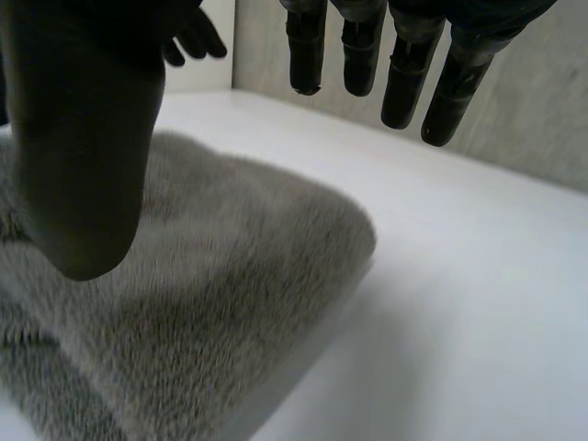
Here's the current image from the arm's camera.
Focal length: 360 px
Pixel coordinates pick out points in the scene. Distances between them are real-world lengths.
Tell me how far it is between the spot at 503,387 and the spot at 436,225. Tell me briefly.
roughly 20.1 centimetres
Of the spot at 501,260 and the spot at 218,114, which is a longer way from the camera? Tell me briefly.
The spot at 218,114 is deeper.
Compared with the spot at 503,387, is the spot at 436,225 farther from the camera? Return a boolean.
True
how far away is the spot at 548,323 from the camera in this shot
Tell me briefly.
Roughly 27.6 centimetres from the viewpoint.
What's the spatial distance between the spot at 501,260 and the spot at 443,306? Tell me briefly.
I get 11.1 centimetres.
How far does the camera sit from the spot at 443,306? Tell me briefly.
About 28.4 centimetres.
Tell me the distance between the camera and the spot at 367,408. Tell me briefly.
That's 20.6 centimetres.
